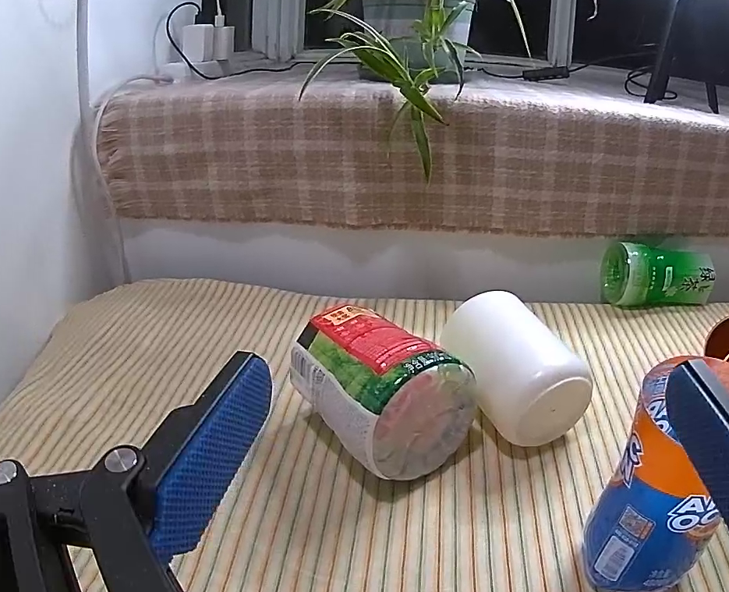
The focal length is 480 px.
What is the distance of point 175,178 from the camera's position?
473mm

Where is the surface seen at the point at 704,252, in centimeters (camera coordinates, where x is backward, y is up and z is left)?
(-43.3, 3.8, -37.2)

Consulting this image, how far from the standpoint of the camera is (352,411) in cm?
24.9

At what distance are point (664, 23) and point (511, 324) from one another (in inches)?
16.86

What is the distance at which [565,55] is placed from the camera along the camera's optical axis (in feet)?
3.183

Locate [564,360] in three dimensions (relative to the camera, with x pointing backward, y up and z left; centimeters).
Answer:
(-26.7, -4.1, -11.6)

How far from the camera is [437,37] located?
35.2 cm

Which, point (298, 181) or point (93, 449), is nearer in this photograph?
point (93, 449)

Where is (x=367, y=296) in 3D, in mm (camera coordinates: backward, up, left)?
(-510, -1, -3)

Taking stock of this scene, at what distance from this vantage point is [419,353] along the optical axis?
0.255 metres

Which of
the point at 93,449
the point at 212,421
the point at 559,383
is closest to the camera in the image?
the point at 212,421

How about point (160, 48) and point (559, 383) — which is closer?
point (559, 383)

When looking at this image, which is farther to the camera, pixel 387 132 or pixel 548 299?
pixel 548 299

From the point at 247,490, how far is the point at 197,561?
0.058 meters

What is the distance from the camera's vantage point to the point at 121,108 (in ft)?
1.462

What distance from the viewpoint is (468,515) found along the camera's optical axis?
252mm

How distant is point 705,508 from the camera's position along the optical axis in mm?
144

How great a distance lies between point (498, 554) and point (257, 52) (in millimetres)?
1131

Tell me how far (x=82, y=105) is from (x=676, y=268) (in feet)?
2.182

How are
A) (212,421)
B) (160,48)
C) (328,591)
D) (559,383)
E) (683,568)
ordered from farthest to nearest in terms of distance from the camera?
(160,48) → (559,383) → (328,591) → (683,568) → (212,421)

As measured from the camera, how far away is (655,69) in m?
0.430

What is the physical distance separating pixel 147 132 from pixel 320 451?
364 mm

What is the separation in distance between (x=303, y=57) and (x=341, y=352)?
1.010 m
